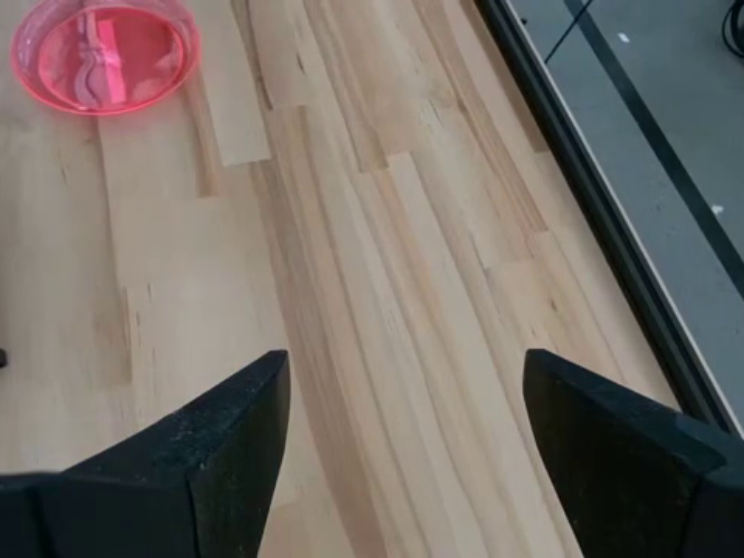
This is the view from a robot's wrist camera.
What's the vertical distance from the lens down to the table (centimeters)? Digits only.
36.0

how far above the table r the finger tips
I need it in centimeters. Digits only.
25.4

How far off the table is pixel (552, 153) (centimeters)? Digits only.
0.0

